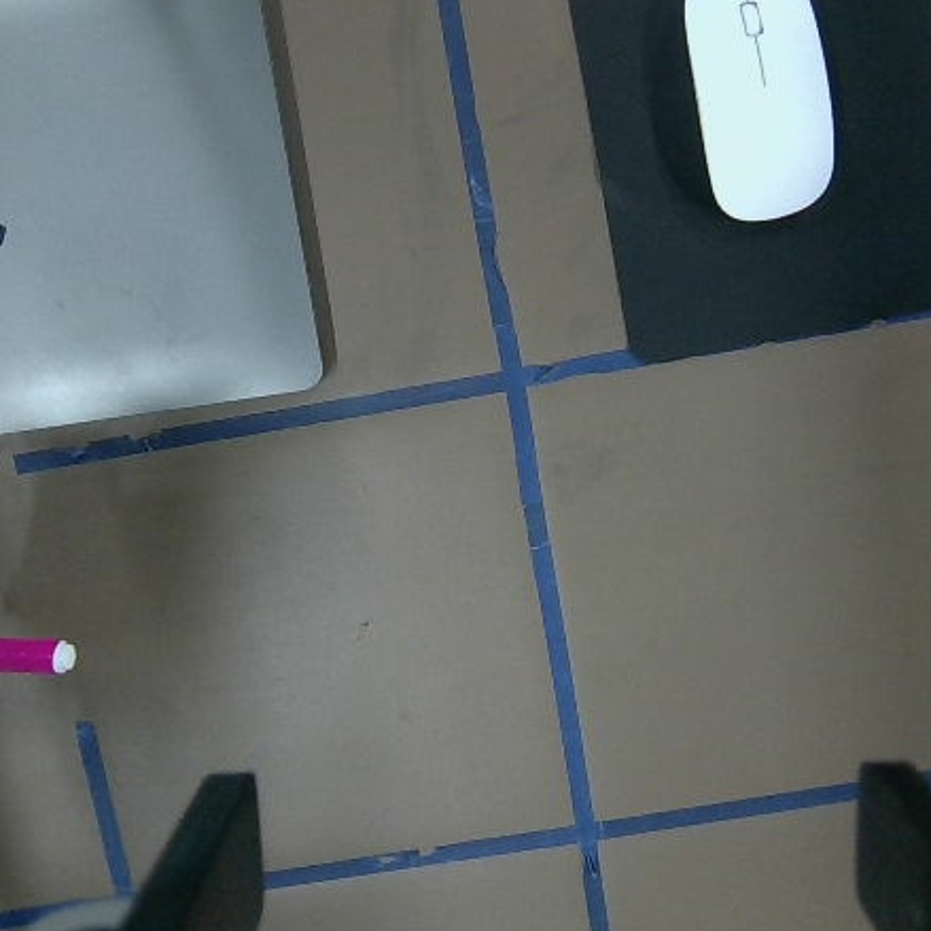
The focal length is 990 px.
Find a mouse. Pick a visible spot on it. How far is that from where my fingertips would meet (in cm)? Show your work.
Where the fingertips would meet: pixel (552, 792), depth ≈ 16.0 cm
Mouse: pixel (756, 47), depth ≈ 43.0 cm
Ahead = object depth − fingertip depth = 43.0 − 16.0 = 27.0 cm
Right of the fingertips ≈ 10.9 cm
Down from the fingertips ≈ -22.9 cm
Straight-line distance = √(ahead² + right² + down²) = √(27.0² + 10.9² + (-22.9)²) = 37.0 cm
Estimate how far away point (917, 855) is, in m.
0.12
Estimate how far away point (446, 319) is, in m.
0.47
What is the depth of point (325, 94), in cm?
45.1
